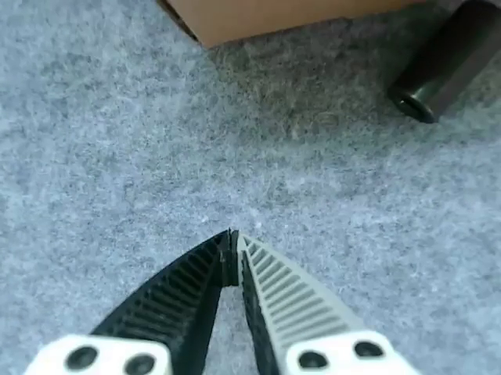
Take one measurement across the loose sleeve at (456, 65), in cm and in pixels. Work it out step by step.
True size ~ 1.7 cm
Edge pixels: (428, 40), (472, 79)
Apparent size = sqrt((472 - 428)**2 + (79 - 40)**2) = 59 px
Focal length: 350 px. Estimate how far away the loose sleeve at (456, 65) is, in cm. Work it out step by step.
Depth = focal length * true size / apparent size = 350 * 1.7 / 59 = 10.1 cm
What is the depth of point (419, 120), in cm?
11.5
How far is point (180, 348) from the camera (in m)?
0.075
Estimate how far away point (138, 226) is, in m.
0.131
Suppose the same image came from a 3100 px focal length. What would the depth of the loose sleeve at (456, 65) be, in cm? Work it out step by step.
Depth = focal length * true size / apparent size = 3100 * 1.7 / 59 = 89.3 cm
